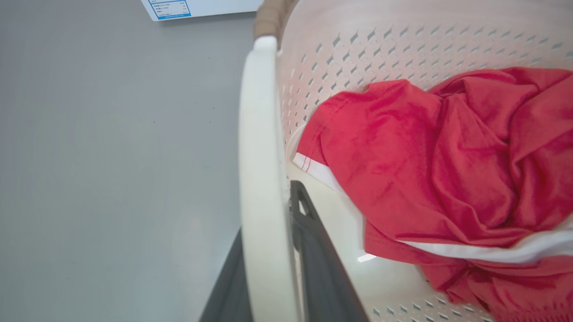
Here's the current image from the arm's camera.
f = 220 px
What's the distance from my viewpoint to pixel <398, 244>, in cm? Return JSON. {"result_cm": 17.9}
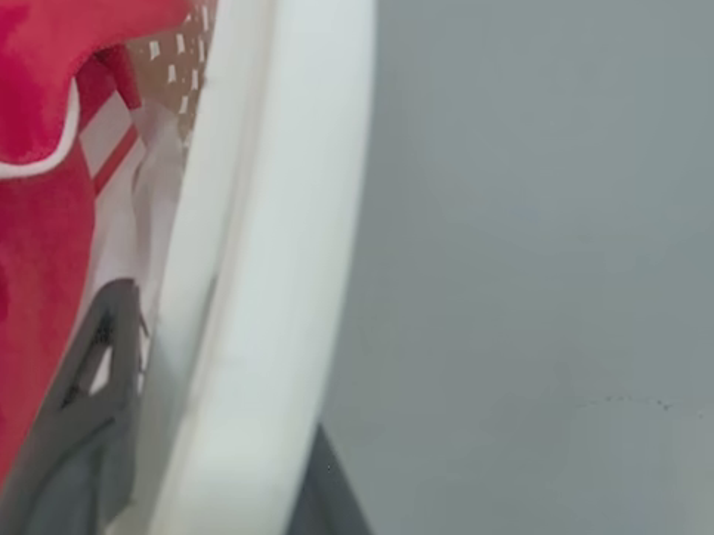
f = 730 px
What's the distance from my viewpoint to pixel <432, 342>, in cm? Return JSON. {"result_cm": 23.6}
